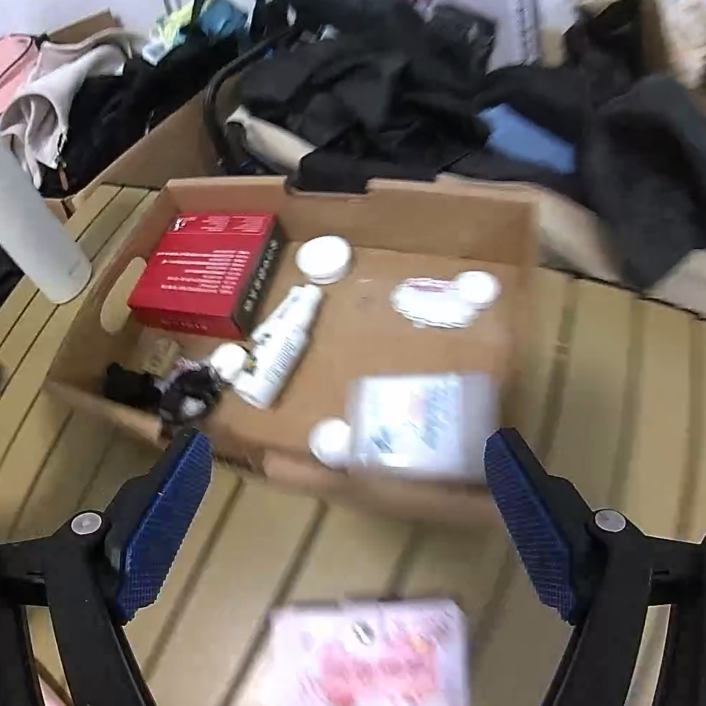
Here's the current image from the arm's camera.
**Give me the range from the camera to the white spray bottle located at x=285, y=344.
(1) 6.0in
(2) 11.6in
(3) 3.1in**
(2) 11.6in

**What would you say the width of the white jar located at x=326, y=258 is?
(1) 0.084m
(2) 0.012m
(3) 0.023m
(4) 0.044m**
(4) 0.044m

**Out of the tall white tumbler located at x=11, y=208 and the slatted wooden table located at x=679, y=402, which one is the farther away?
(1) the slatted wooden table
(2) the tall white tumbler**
(2) the tall white tumbler

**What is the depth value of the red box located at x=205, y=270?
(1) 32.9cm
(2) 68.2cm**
(1) 32.9cm

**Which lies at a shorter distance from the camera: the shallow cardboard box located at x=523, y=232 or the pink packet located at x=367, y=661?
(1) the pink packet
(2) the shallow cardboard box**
(1) the pink packet

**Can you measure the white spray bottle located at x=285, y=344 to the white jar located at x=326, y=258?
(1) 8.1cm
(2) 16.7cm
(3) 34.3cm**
(1) 8.1cm

